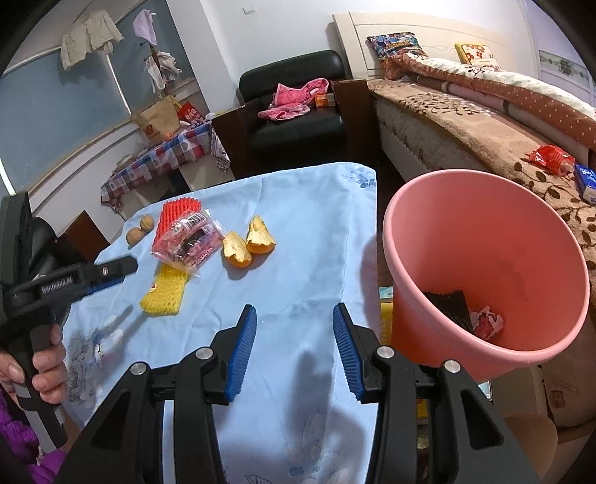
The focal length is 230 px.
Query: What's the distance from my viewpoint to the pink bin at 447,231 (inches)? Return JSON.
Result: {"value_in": 9.7}
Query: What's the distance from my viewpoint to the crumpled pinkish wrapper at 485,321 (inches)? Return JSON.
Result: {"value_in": 9.0}
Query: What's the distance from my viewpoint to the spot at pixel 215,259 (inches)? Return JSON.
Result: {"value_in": 10.5}
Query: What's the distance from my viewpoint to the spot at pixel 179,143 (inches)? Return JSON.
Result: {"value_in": 48.1}
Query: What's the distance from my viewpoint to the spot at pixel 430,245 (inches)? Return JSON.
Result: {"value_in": 10.1}
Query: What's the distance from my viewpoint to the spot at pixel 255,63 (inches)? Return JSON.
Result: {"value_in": 53.4}
